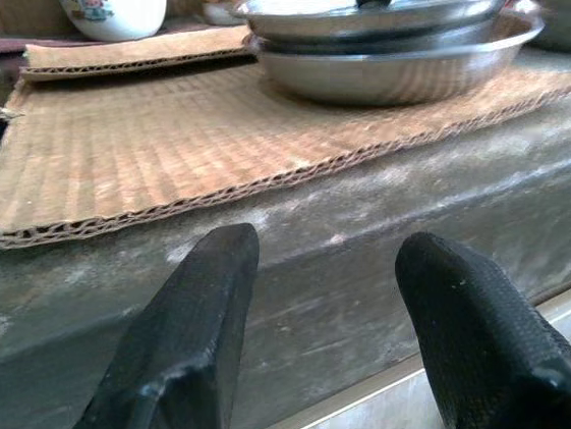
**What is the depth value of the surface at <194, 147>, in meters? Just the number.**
0.174

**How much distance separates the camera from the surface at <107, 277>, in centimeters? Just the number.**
11.4

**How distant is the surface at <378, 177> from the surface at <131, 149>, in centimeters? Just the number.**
10.3

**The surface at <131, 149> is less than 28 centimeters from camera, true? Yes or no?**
Yes

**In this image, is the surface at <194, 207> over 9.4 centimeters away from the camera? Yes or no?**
Yes

